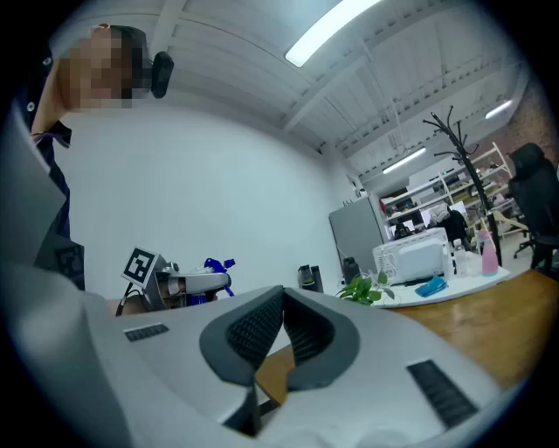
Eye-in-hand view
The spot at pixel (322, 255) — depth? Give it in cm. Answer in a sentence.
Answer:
The camera sees the spot at pixel (322, 255) at a depth of 118.8 centimetres.
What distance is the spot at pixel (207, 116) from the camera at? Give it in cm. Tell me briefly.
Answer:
The spot at pixel (207, 116) sits 90.1 centimetres from the camera.
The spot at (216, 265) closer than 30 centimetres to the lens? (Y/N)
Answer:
Y
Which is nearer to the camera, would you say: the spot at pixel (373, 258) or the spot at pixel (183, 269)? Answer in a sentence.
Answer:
When the spot at pixel (373, 258) and the spot at pixel (183, 269) are compared by distance to the camera, the closer is the spot at pixel (183, 269).
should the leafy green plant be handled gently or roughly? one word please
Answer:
gently
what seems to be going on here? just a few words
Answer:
testing or demoing a robot gripper
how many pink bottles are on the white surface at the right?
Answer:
there's one pink bottle.
